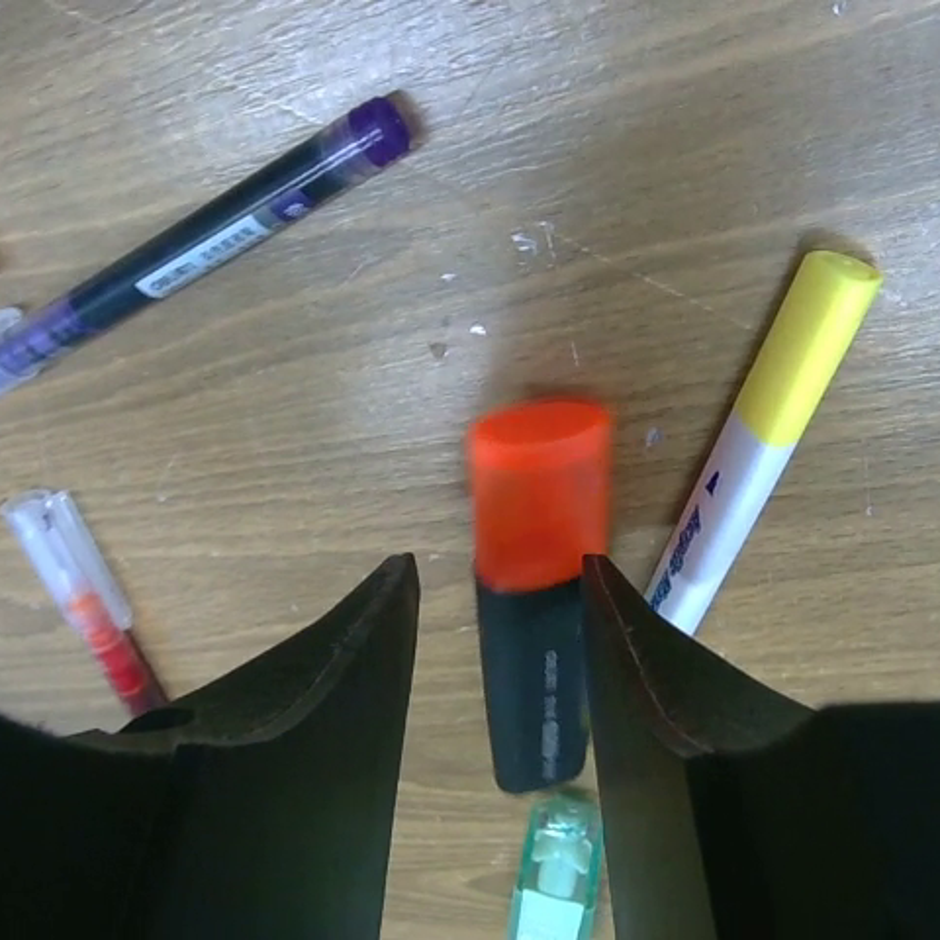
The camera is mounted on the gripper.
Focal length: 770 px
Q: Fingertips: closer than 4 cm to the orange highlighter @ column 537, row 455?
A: Yes.
